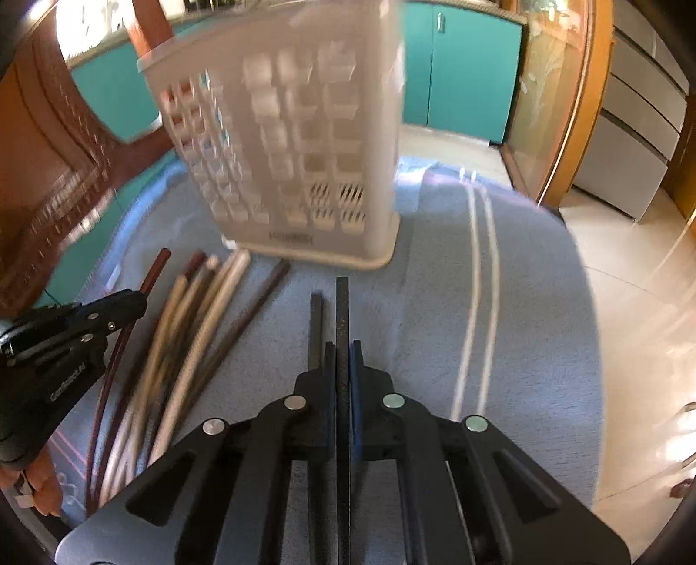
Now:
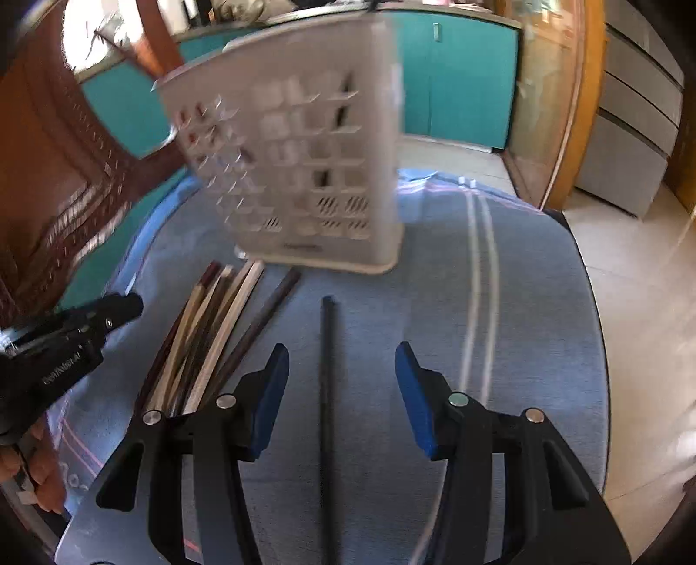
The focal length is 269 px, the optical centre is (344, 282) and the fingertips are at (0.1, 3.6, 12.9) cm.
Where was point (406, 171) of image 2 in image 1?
[404, 159]
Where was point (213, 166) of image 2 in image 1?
[200, 149]
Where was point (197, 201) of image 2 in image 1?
[184, 187]
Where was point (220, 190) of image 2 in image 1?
[206, 174]
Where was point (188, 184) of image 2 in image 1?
[175, 169]
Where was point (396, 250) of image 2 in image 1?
[392, 243]
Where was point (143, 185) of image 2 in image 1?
[129, 170]
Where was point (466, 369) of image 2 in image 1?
[464, 372]
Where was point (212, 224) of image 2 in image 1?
[199, 212]
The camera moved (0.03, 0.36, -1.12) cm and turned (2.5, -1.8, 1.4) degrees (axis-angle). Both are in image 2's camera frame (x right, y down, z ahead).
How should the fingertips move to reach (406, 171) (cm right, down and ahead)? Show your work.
Same point in image 1: (404, 159)
Lens distortion: small
Corrected for the turn = (404, 159) rotated by (-2.5, 1.8, -1.4) degrees = (409, 171)
Disparity in x = 409 − 406 = 3 px, too small to triangulate
Depth by eye ≈ 27.3 cm
Right of the camera ≈ 6.9 cm
Down from the camera ≈ -12.2 cm
From the fingertips = (right, down, depth) − fingertips = (6.9, -12.2, 27.3) − (0.1, 3.6, 12.9) = (6.8, -15.8, 14.4) cm
Between the fingers? no
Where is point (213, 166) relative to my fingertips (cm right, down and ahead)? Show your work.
Same point in image 1: (200, 149)
Lens distortion: too large to triangulate
Depth by eye ≈ 14.1 cm
Right of the camera ≈ -8.1 cm
Down from the camera ≈ -7.2 cm
From the fingertips = (right, down, depth) − fingertips = (-8.1, -7.2, 14.1) − (0.1, 3.6, 12.9) = (-8.2, -10.8, 1.2) cm
Between the fingers? no
